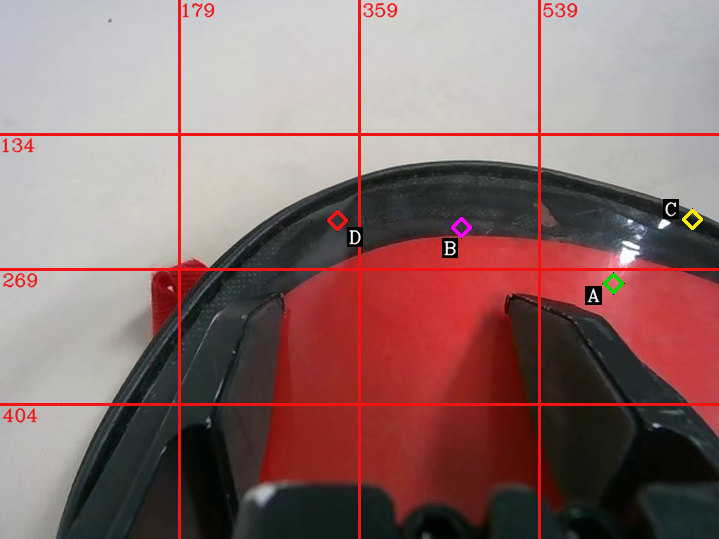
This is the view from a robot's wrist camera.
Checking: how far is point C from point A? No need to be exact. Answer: 3 centimeters
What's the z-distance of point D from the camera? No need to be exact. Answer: 12 centimeters
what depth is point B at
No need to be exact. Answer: 13 centimeters
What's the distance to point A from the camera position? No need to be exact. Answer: 12 centimeters
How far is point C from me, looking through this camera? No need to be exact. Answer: 13 centimeters
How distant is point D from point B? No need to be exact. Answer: 4 centimeters
